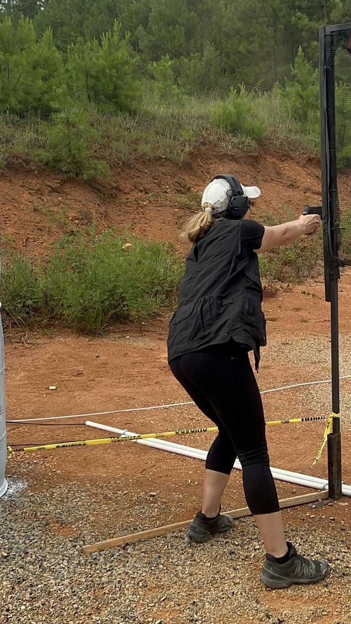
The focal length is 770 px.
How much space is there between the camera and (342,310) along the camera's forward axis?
32.1 ft

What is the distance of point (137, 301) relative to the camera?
871cm

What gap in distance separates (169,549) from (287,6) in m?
21.9

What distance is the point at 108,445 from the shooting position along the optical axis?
5.20m

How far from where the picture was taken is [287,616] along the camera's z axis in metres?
3.12

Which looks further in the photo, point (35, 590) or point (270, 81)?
point (270, 81)

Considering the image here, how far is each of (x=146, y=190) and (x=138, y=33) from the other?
433 inches

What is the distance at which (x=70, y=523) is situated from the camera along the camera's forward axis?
4.00 m

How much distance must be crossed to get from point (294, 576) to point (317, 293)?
793cm

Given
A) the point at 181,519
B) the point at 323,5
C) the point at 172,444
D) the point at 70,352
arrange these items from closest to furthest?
the point at 181,519 → the point at 172,444 → the point at 70,352 → the point at 323,5

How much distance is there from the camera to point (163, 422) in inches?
224

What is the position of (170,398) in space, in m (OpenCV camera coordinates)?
(-0.04, 0.71, 6.38)

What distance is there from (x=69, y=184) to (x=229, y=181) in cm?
996

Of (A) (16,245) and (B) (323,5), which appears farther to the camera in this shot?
(B) (323,5)

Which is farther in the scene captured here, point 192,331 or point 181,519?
point 181,519

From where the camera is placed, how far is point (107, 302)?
27.6ft

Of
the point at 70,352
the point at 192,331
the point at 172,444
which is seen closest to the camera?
the point at 192,331

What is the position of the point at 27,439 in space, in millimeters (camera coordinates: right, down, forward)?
(-1027, 886, 5355)

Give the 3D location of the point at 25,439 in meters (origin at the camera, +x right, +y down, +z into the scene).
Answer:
(-1.04, 0.89, 5.37)

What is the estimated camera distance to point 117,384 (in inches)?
268

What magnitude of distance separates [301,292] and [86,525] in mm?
7383

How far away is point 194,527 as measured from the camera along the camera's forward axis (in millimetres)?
3725

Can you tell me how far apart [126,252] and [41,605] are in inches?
305
